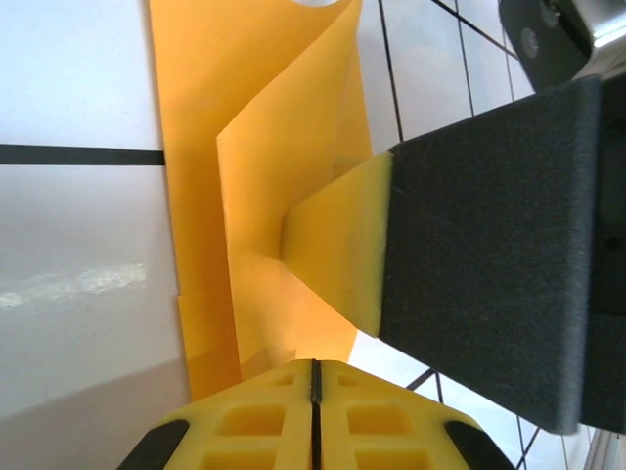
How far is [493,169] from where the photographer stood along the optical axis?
63 millimetres

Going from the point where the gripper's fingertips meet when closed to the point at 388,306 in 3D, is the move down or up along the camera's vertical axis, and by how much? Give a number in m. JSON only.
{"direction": "up", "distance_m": 0.021}

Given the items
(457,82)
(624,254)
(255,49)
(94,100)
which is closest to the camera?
(624,254)

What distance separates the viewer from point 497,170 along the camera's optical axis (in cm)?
6.3

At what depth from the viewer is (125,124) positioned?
0.09 m

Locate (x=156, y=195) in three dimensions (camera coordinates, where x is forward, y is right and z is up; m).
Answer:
(0.096, -0.039, 0.010)

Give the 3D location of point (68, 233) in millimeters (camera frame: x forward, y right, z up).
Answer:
(81, -51, 1)

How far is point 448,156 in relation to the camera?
68 mm

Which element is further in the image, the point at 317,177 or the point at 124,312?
the point at 317,177

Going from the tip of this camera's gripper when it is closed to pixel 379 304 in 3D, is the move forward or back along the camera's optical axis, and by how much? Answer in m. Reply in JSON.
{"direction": "back", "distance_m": 0.018}

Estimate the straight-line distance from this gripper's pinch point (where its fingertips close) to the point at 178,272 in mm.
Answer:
43

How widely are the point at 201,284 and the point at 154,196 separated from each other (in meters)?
0.03

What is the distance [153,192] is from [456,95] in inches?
8.20

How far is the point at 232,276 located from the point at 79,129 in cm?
4.9

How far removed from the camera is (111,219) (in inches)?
3.46

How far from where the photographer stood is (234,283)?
0.10m

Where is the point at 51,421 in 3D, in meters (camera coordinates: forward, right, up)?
(0.076, -0.052, -0.036)

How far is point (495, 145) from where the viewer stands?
63 millimetres

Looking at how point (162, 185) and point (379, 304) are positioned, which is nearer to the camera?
point (379, 304)

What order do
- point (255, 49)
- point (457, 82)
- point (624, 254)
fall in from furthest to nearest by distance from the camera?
point (457, 82)
point (255, 49)
point (624, 254)

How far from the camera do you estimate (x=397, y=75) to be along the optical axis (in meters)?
0.19

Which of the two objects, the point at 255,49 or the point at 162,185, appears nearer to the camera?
the point at 162,185

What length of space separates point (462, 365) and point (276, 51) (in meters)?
0.11

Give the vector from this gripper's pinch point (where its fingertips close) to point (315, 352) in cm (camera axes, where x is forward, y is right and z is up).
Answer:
(3.4, 0.0, -0.4)

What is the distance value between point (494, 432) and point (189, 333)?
21.4 centimetres

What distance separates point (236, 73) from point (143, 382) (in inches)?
3.51

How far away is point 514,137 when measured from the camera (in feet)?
0.20
